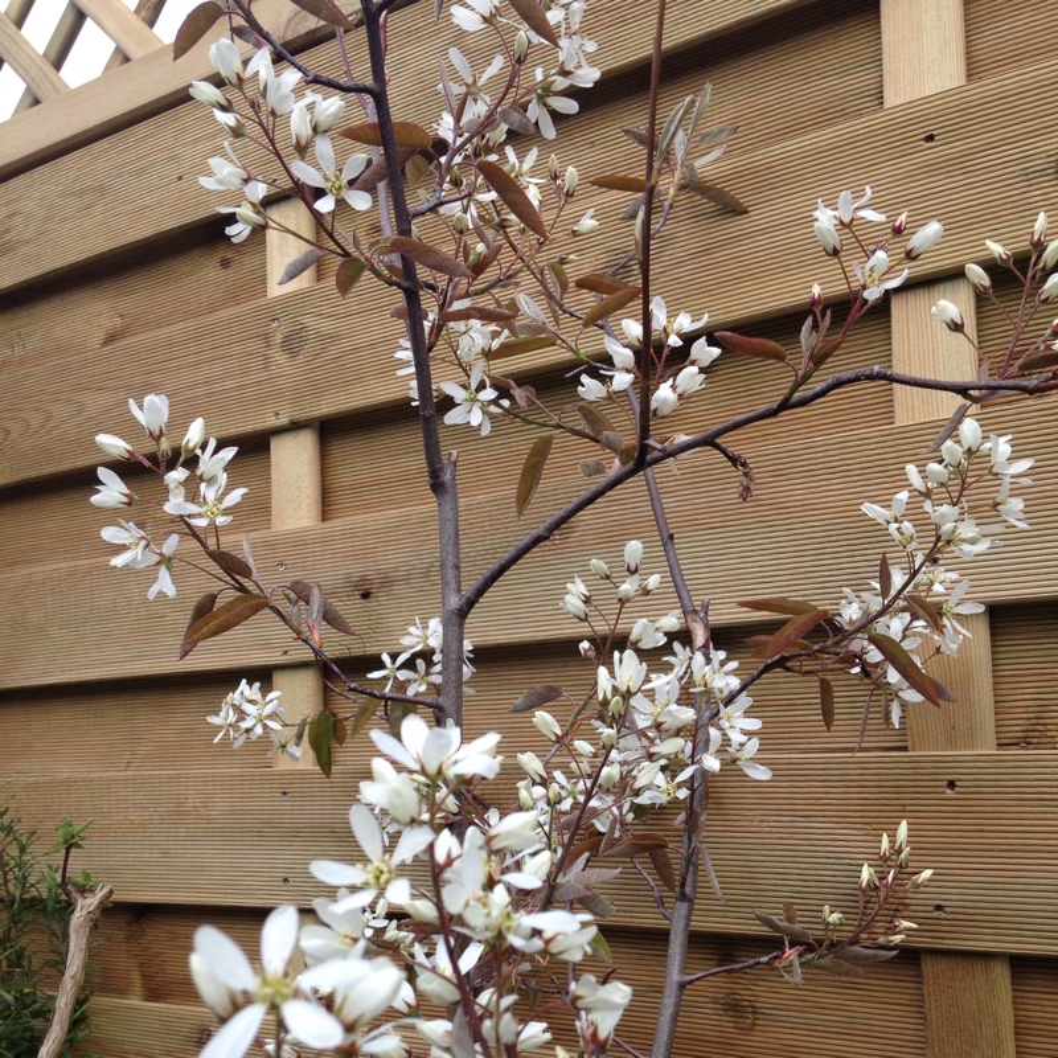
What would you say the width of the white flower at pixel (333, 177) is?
4.5 cm
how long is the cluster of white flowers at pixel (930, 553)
16.3 cm
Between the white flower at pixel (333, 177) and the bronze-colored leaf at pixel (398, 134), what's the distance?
4.4 cm
